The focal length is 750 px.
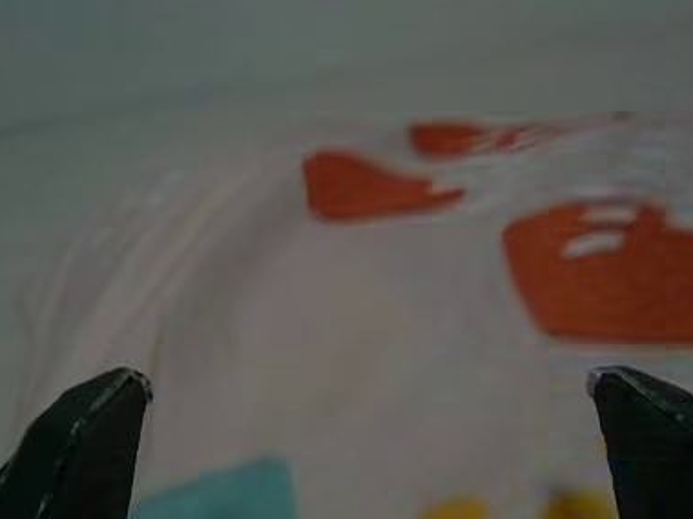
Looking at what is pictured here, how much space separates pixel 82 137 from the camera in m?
0.85

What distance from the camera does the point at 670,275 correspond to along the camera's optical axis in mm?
214

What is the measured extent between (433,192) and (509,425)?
10.8 cm

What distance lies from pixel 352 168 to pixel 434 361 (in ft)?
0.35

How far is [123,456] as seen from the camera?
3.81 inches

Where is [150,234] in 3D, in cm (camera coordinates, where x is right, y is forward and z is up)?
(-7.4, 28.0, 1.0)

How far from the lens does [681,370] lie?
0.606 feet

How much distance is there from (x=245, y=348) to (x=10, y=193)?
0.67m

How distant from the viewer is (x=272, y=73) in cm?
88.8

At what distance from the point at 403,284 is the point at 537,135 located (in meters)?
0.12

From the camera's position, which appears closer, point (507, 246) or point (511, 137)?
point (507, 246)

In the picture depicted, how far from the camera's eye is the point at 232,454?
0.19 metres

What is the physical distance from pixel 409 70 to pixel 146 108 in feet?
1.01

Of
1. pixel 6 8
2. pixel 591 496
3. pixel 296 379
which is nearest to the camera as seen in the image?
pixel 591 496

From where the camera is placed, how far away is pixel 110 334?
24.5 cm

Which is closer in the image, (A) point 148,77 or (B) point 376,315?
(B) point 376,315

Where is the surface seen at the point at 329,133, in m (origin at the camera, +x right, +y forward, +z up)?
(-0.007, 0.306, 0.050)

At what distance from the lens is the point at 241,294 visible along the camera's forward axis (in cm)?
23.4

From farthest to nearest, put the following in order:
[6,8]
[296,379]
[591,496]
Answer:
1. [6,8]
2. [296,379]
3. [591,496]

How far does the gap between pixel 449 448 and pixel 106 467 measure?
10.4cm

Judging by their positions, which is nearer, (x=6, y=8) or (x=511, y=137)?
(x=511, y=137)

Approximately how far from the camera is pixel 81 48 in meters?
0.87

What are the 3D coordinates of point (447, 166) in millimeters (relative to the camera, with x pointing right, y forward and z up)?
(38, 285, 35)
